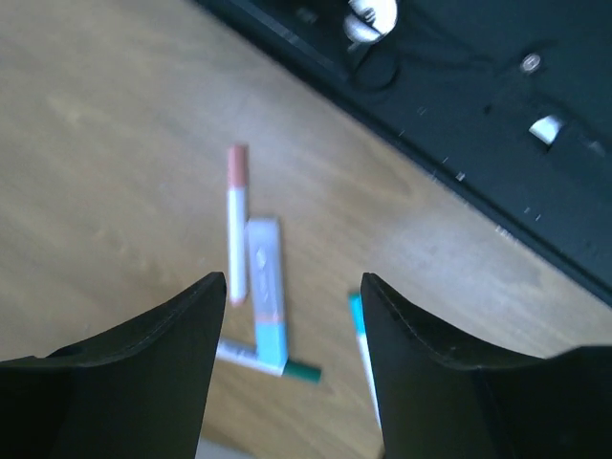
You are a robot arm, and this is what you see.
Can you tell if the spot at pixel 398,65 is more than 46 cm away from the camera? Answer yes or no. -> no
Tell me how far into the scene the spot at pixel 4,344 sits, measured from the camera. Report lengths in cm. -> 36.9 cm
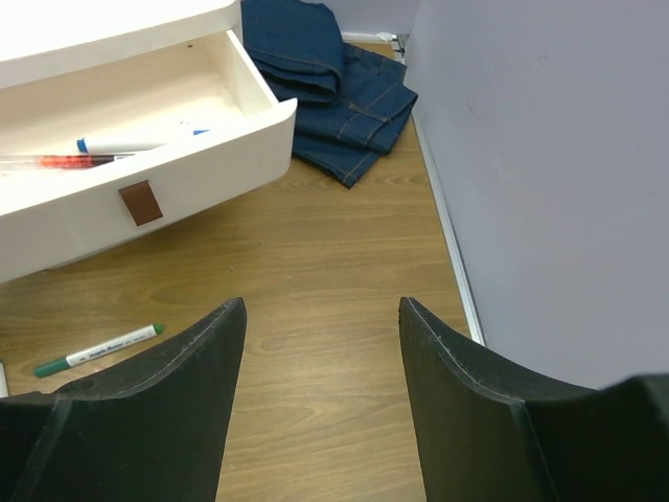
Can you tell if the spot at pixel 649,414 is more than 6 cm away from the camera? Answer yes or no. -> no
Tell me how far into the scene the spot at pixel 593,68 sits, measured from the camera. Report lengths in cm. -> 37.1 cm
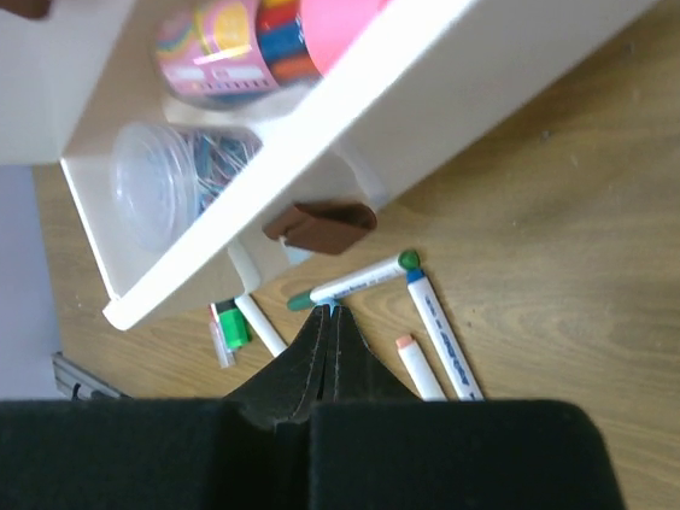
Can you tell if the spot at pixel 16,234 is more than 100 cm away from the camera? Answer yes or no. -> no
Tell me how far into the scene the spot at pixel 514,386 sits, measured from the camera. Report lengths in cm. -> 25.6 cm
